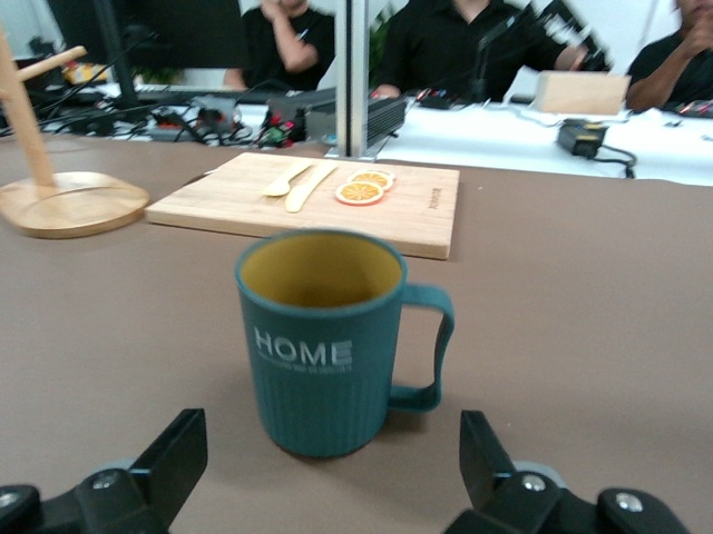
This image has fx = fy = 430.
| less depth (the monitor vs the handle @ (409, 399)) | The handle. |
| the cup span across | 104 mm. |
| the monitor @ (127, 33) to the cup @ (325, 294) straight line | 1054 mm. |
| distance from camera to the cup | 235 mm. |
